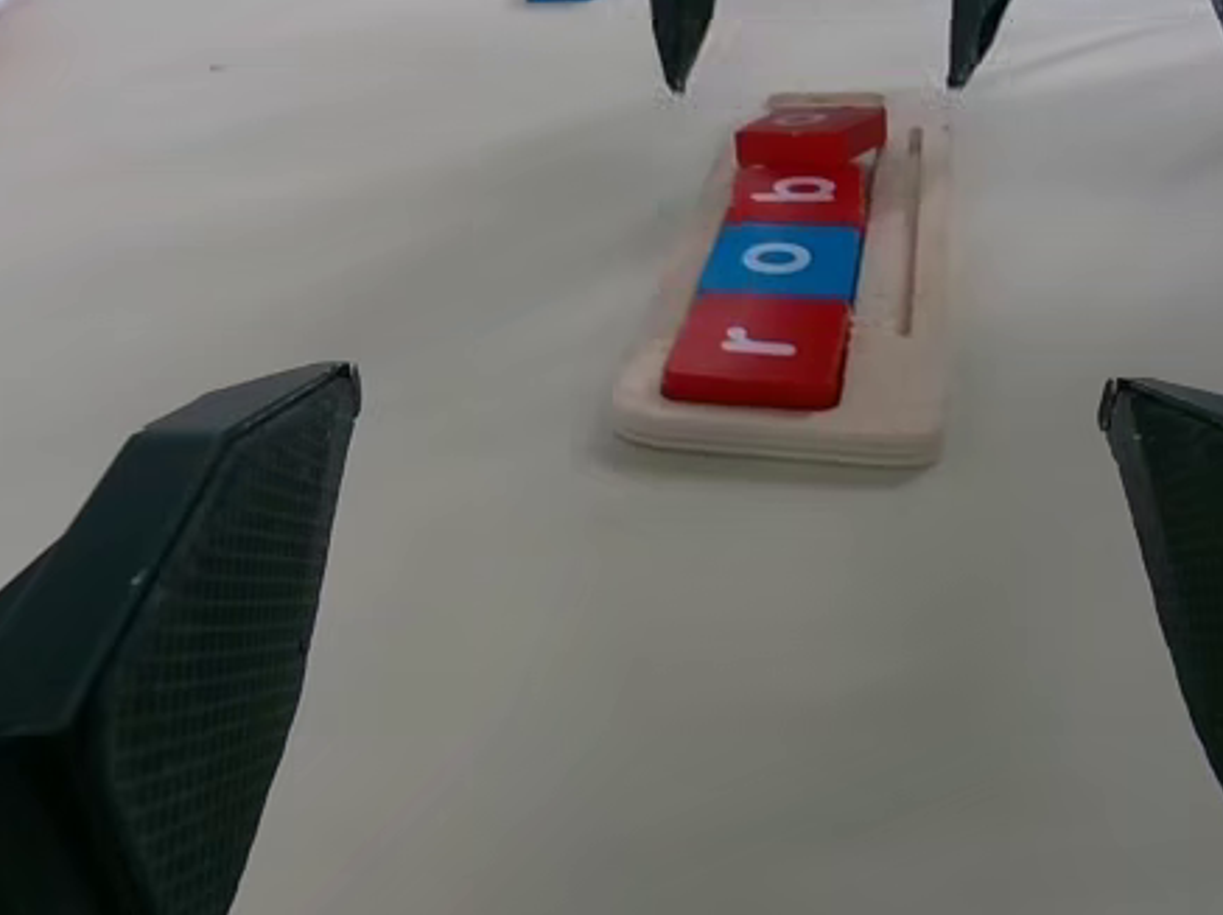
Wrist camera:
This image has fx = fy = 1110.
Estimate the camera's range to the red block near (748, 348). Reply in plain English.

Looking through the camera, the red block near (748, 348) is about 20.5 centimeters away.

Depth to the blue block near (759, 261), please. Reply in plain English.

The camera's distance to the blue block near (759, 261) comes out to 23.3 centimeters.

Do you know how wide the red block near (748, 348) is? Reply in plain English.

The red block near (748, 348) is roughly 3.1 centimeters across.

How much distance lies between the blue block near (759, 261) and the red block near (748, 348), point to point? Reply in plain English.

Measured in 3D, the distance from the blue block near (759, 261) to the red block near (748, 348) is 3.4 centimeters.

